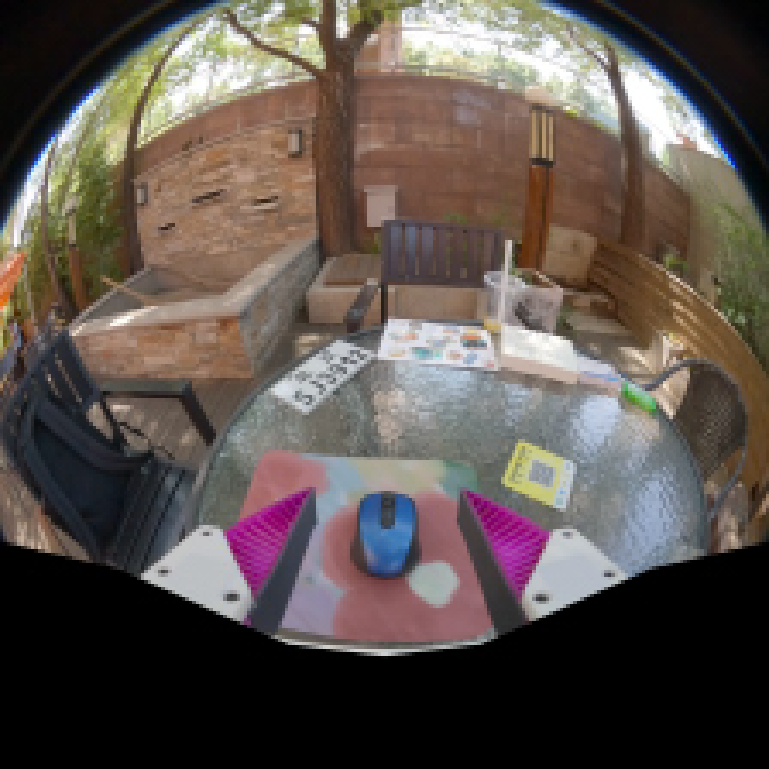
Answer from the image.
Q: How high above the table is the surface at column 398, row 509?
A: 0.03 m
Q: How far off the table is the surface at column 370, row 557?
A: 0.03 m
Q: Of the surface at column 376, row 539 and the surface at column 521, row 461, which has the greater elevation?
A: the surface at column 376, row 539
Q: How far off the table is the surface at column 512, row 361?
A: 0.02 m
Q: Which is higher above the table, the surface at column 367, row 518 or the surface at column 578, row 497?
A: the surface at column 367, row 518
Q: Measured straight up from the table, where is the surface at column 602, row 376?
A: 0.02 m
